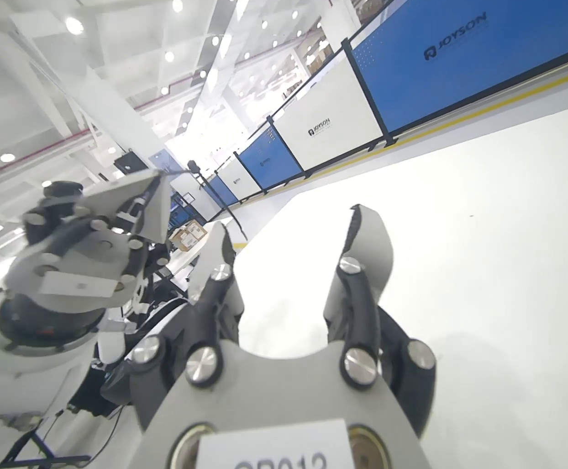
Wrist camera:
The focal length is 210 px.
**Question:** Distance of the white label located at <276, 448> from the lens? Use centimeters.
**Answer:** Approx. 4.7 cm

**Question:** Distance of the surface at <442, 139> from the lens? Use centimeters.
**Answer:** Approx. 151.7 cm

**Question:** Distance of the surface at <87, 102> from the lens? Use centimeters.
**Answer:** Approx. 317.0 cm

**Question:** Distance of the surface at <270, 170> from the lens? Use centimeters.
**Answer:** Approx. 361.7 cm

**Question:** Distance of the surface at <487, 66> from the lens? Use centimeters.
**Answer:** Approx. 131.8 cm

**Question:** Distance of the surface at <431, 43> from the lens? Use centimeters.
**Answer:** Approx. 141.3 cm

